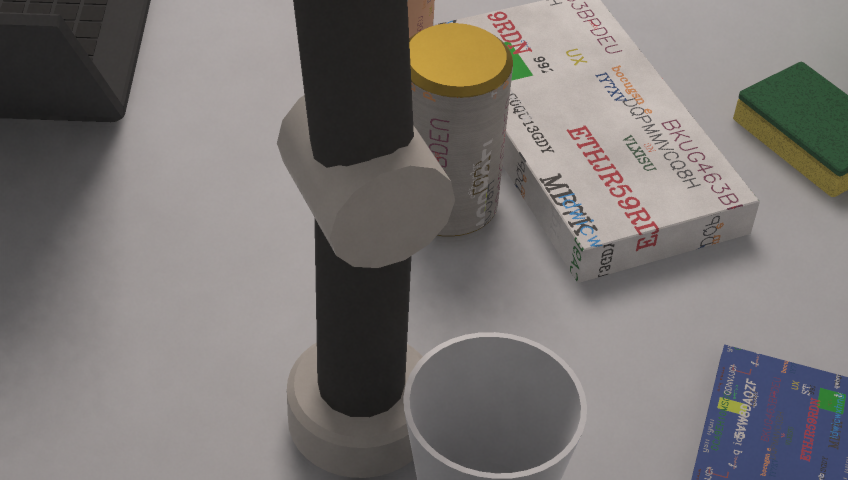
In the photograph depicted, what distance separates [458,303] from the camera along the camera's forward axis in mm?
888

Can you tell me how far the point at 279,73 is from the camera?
1.029 meters

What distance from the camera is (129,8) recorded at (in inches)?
41.48

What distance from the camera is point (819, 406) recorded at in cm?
83.2

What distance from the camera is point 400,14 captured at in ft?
1.979

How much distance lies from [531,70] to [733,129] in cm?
14.4

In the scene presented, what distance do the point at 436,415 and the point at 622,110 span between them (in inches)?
11.66

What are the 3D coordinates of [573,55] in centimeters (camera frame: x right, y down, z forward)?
(10.2, -12.5, 100.8)

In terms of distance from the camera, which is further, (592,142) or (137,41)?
(137,41)

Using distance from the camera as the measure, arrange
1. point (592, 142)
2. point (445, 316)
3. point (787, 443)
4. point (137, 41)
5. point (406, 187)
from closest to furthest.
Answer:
point (406, 187) < point (787, 443) < point (445, 316) < point (592, 142) < point (137, 41)

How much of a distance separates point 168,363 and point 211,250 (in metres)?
0.091

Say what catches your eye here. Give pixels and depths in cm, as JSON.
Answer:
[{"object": "box", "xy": [608, 144], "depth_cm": 94.7}]

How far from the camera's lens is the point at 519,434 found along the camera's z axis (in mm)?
783

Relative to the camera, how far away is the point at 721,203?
0.913 metres

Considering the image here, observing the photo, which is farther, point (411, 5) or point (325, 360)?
point (411, 5)

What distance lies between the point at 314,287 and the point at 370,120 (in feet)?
0.905

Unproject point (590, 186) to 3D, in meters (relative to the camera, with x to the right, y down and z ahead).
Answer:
(0.103, -0.033, 0.919)

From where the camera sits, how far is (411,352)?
81.4cm
